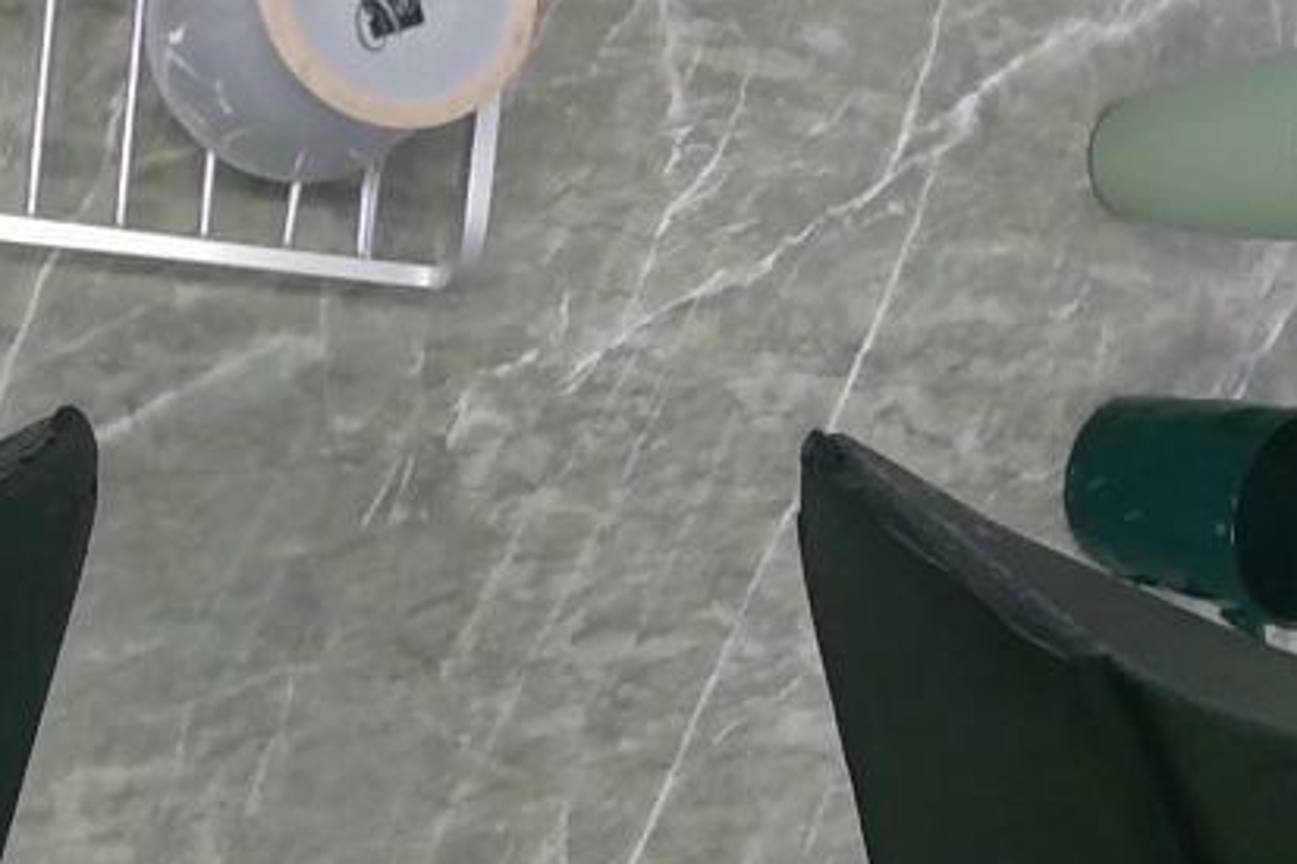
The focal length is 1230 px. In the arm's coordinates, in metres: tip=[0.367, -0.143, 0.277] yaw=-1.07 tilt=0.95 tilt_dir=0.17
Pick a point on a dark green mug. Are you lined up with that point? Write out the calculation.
Dark green mug: pixel (1176, 469)
Going straight down, the gripper lands at: (138, 358)
Error right in the picture ≈ 0.399 m
Error up in the picture ≈ -0.045 m
Picture right, in the arm's axes = (cos(yaw), sin(yaw)) = (cos(-1.07), sin(-1.07)) = (0.480, -0.877)
Picture up, in the arm's axes = (-sin(yaw), cos(yaw)) = (0.877, 0.480)
Move = error right · picture right + error up · picture up = 0.399 · (0.480, -0.877) + (-0.045) · (0.877, 0.480) = (0.152, -0.372) m
New position = tip + move = (0.367, -0.143) + (0.152, -0.372) = (0.519, -0.515) m
Length of the move = √(0.152² + (-0.372)²) = 0.402 m
Lined up (within 0.02 m)? 0.402 ≥ 0.02, so no
